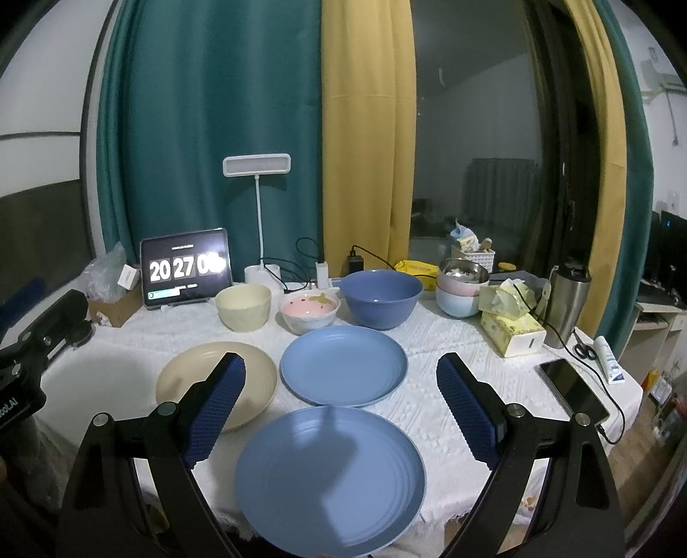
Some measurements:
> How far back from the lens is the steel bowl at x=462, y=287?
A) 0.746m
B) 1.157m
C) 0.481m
C) 0.481m
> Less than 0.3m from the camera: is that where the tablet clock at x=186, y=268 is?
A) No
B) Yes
A) No
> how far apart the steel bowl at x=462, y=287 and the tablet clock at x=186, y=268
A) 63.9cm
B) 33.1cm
A) 63.9cm
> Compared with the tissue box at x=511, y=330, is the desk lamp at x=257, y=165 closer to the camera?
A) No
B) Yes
A) No
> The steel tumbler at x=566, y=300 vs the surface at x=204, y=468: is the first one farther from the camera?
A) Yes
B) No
A) Yes
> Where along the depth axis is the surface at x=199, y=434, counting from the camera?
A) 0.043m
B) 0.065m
B) 0.065m
